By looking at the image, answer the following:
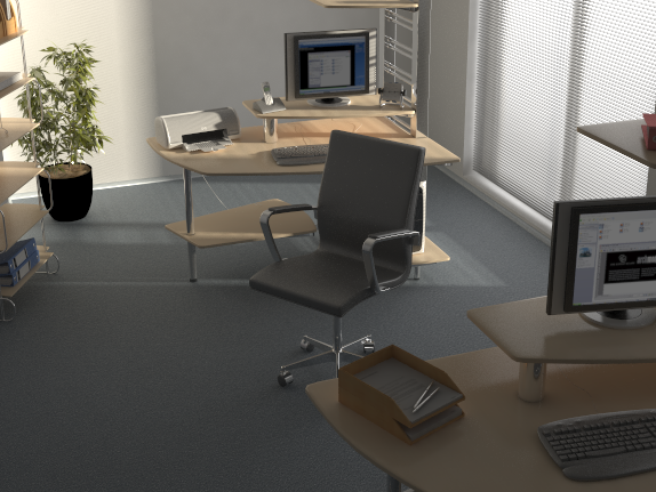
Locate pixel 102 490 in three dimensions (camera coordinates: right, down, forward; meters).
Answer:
(-0.85, 0.92, 3.92)

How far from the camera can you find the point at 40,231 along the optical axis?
6.31 m

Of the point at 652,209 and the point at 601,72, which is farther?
the point at 601,72

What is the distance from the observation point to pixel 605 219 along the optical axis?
3.05 metres

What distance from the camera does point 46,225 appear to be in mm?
6389

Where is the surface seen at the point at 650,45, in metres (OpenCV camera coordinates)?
(1.61, -1.00, 4.98)

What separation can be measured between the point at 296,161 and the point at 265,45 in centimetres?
213

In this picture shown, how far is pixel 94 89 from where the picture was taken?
6.75 meters

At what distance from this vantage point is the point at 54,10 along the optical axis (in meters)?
6.47

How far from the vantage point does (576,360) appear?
300 cm

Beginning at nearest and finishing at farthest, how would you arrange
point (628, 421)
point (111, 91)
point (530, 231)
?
point (628, 421) < point (530, 231) < point (111, 91)

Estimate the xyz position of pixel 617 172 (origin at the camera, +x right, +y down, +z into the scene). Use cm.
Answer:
(155, -39, 539)

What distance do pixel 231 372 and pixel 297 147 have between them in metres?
1.29

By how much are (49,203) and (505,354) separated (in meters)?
3.85

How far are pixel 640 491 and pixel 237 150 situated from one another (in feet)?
10.6

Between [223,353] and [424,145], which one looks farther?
[424,145]

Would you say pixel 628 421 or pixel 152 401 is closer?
pixel 628 421

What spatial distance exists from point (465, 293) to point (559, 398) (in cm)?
234

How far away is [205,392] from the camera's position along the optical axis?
456 centimetres

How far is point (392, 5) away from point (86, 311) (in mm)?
2255

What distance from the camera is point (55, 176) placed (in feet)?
20.9

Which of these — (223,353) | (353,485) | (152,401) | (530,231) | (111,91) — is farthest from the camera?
(111,91)

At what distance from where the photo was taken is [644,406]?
3.05 m
